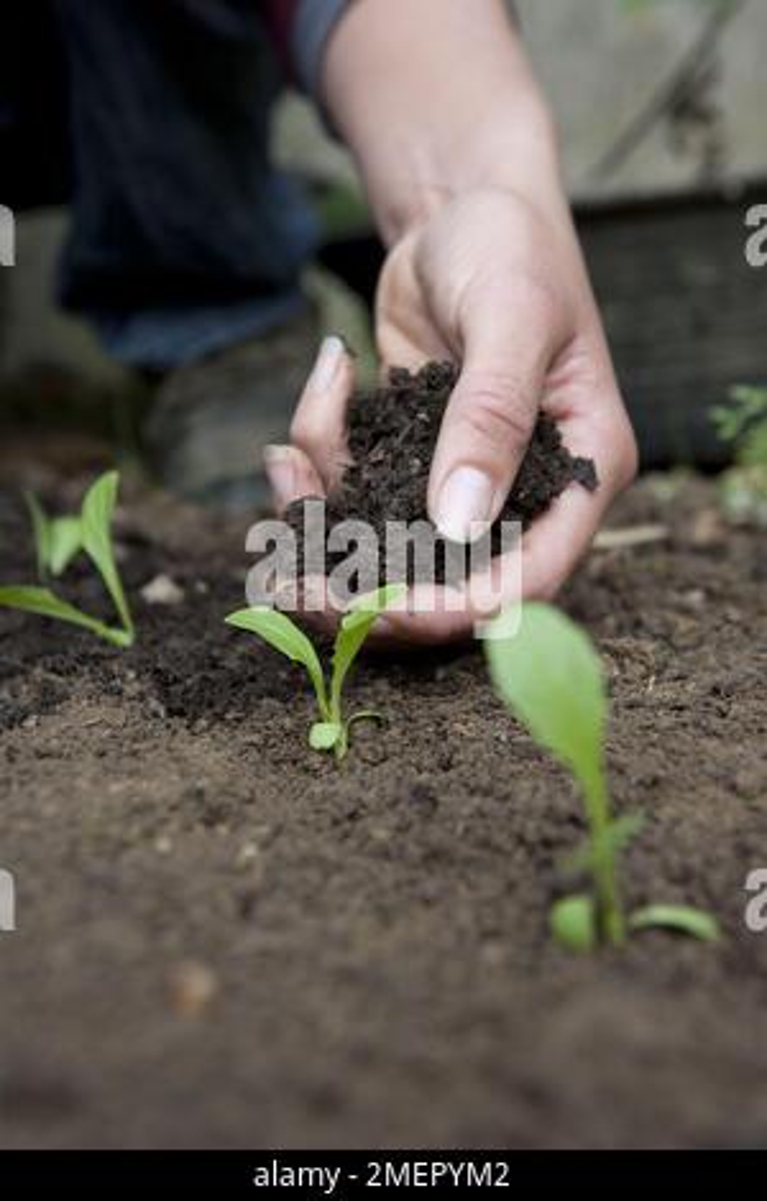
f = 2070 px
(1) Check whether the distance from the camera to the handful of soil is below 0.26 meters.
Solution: no
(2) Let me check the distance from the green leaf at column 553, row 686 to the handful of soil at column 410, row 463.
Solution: around 0.149 meters
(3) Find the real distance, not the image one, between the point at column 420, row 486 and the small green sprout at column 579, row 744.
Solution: around 0.140 meters
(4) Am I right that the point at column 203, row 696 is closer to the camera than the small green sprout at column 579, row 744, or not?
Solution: no
